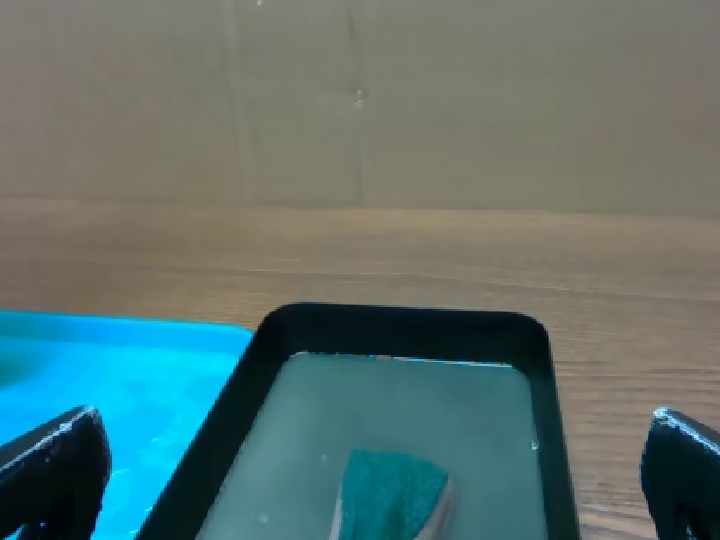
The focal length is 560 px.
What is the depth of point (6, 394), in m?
0.385
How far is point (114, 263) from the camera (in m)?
0.560
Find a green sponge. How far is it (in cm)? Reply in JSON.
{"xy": [395, 502], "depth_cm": 26.2}
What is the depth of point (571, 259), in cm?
51.3
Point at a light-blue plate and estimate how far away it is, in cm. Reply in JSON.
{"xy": [26, 364], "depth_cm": 41.5}
